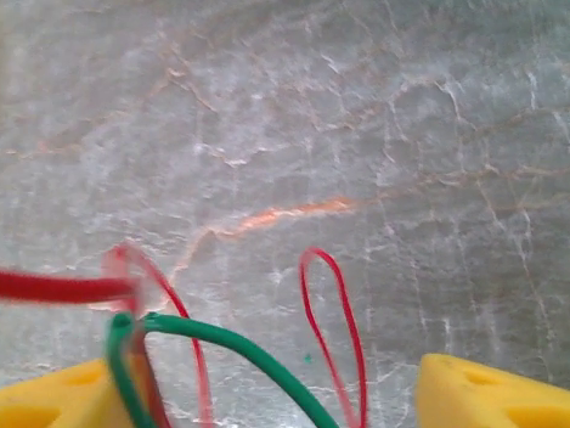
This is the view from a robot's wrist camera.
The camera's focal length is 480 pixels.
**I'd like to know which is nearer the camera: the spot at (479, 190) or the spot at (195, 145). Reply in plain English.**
Of the spot at (479, 190) and the spot at (195, 145), the one in front from the camera's view is the spot at (479, 190).

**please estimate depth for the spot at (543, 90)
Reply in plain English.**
From the viewpoint of this photo, the spot at (543, 90) is 147mm away.

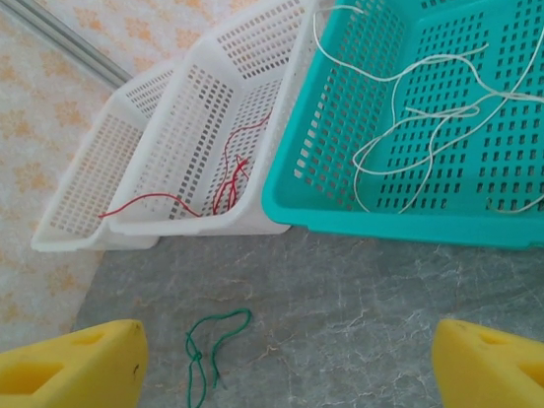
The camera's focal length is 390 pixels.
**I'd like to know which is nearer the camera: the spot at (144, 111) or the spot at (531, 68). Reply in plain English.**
Of the spot at (144, 111) and the spot at (531, 68), the one in front from the camera's view is the spot at (531, 68).

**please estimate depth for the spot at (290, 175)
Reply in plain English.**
From the viewpoint of this photo, the spot at (290, 175) is 332mm away.

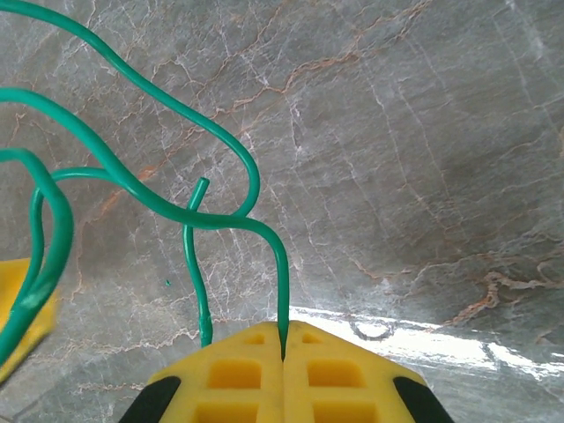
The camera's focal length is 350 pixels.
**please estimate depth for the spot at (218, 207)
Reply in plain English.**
From the viewpoint of this photo, the spot at (218, 207) is 156mm away.

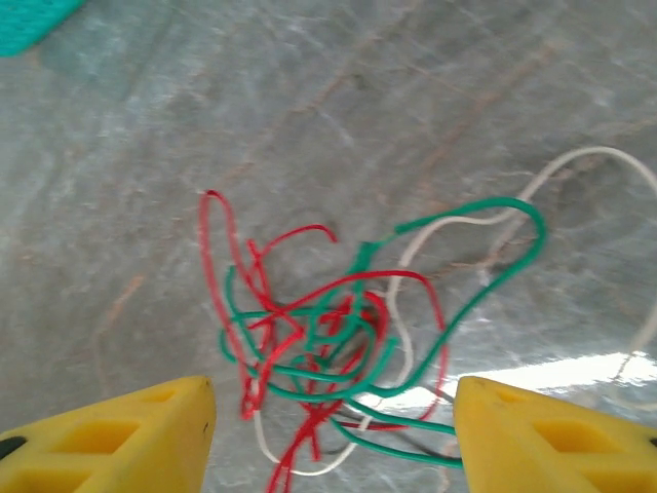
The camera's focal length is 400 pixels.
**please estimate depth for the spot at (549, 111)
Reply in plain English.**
From the viewpoint of this photo, the spot at (549, 111) is 136mm away.

